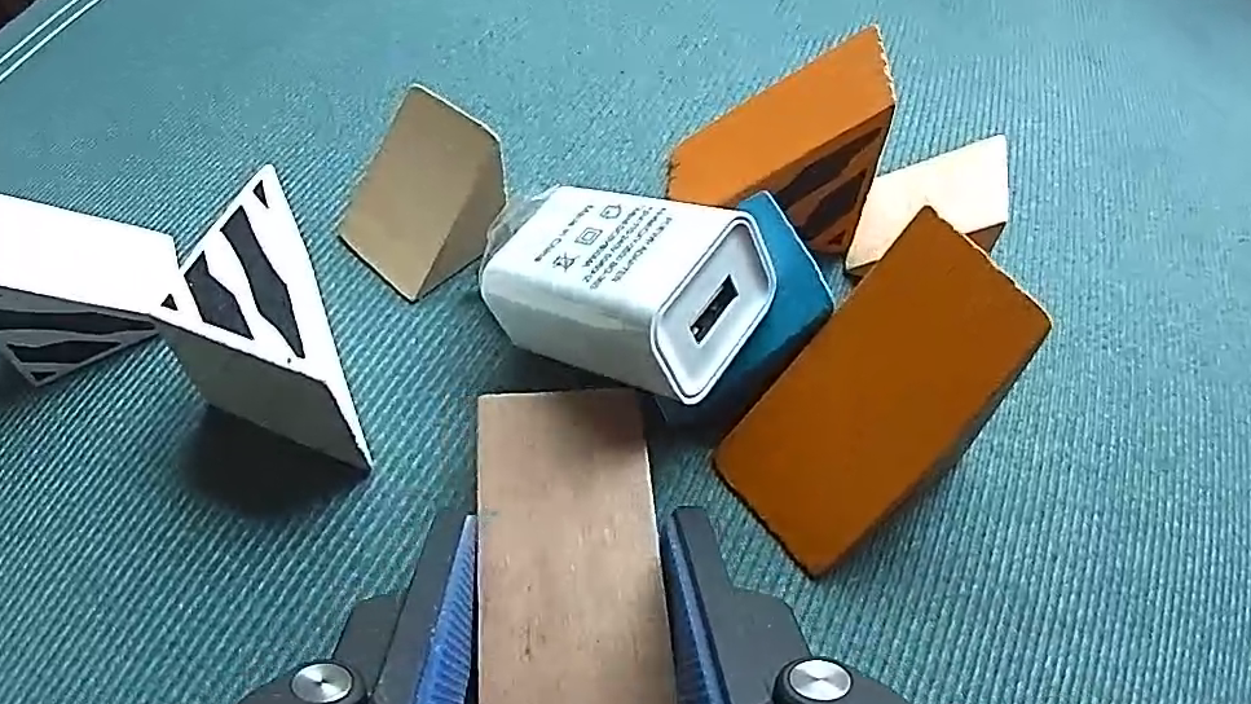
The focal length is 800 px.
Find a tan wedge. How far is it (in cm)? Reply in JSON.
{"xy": [427, 206], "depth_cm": 16.3}
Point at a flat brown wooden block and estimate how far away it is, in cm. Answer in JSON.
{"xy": [569, 658], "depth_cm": 10.6}
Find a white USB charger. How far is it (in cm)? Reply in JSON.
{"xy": [635, 295], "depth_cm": 12.0}
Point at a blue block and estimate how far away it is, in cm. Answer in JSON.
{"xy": [791, 280], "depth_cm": 13.4}
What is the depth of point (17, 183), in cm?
19.9
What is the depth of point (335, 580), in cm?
12.7
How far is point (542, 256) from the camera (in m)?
0.137
